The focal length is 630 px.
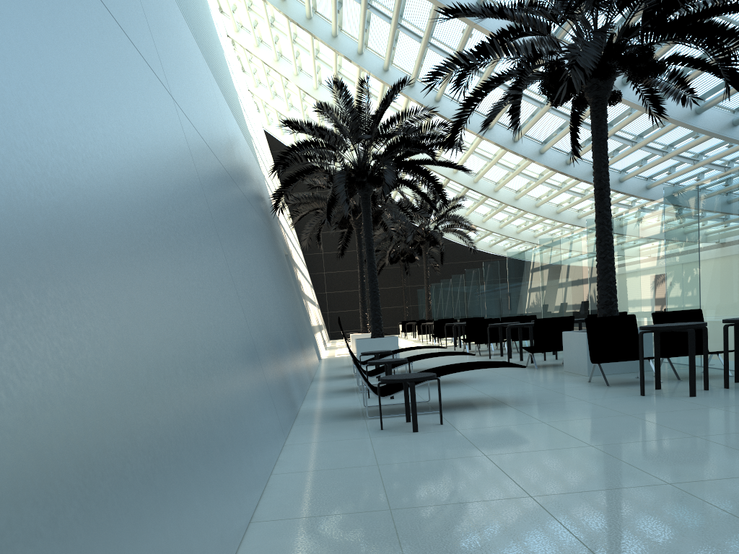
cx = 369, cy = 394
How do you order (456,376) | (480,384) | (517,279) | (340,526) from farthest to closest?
(517,279) > (456,376) > (480,384) > (340,526)

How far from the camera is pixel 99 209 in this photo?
8.70 feet

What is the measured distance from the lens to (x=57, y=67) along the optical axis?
8.78 feet

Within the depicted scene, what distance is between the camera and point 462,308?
85.8 ft

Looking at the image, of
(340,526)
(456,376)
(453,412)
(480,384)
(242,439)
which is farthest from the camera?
(456,376)

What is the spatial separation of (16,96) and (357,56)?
2055cm

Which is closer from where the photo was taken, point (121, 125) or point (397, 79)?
point (121, 125)

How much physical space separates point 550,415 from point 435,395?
2.41 meters

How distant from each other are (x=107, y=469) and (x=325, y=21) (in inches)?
860

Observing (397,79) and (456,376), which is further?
(397,79)

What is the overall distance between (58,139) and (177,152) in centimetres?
276

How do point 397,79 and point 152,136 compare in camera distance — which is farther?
point 397,79

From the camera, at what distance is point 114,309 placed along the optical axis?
2448mm

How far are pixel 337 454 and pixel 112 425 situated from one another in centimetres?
321

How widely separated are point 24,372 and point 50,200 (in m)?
0.82

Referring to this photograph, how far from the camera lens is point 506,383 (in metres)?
9.28

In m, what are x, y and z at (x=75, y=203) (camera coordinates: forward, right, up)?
(2.39, -1.12, 0.72)

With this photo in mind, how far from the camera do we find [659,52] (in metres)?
13.1

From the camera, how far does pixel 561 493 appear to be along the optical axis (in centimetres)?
367

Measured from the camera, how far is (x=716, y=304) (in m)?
8.89

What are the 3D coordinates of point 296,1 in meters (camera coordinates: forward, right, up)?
(19.90, -2.32, 12.41)

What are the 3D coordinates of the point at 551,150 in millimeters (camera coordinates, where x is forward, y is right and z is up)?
(20809, 6003, 8061)

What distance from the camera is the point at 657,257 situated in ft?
34.1
